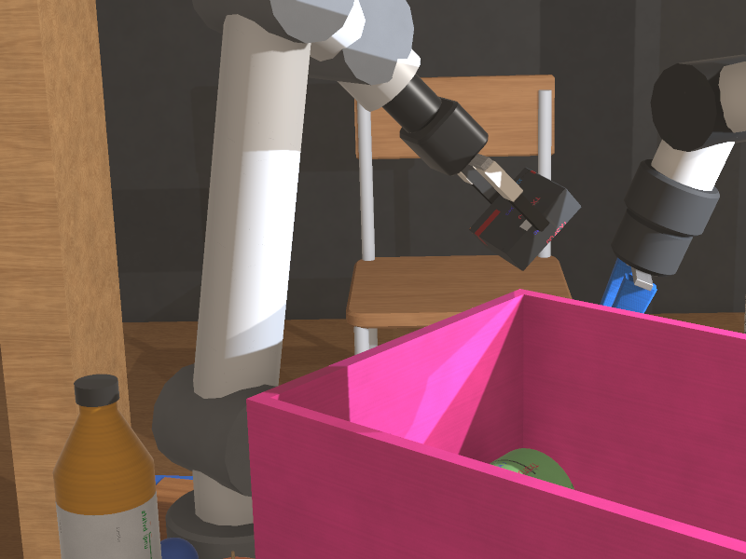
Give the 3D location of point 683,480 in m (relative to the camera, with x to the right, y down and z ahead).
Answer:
(0.229, 0.148, 1.014)

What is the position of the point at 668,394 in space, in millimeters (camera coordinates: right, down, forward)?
(216, 84, 1005)

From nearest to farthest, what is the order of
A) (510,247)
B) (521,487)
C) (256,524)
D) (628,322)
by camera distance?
(521,487) → (256,524) → (628,322) → (510,247)

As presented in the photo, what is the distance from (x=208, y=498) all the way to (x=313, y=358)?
2654 millimetres

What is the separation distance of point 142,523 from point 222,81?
345 millimetres

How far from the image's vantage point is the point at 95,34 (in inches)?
97.59

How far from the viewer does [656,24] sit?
150.64 inches

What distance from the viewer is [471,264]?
2929 mm

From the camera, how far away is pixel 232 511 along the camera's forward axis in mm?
1109

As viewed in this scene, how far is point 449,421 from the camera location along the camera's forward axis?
1.02 m

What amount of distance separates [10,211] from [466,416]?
146.5cm

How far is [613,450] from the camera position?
104.9 cm

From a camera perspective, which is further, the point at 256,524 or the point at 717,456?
the point at 717,456

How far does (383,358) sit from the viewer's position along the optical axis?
0.95m

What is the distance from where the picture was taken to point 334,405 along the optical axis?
0.92 m

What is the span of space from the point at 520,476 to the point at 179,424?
0.43 metres

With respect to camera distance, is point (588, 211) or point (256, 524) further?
point (588, 211)

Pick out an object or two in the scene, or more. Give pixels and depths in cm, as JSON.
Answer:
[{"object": "bottle", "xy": [105, 482], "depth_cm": 92.9}]
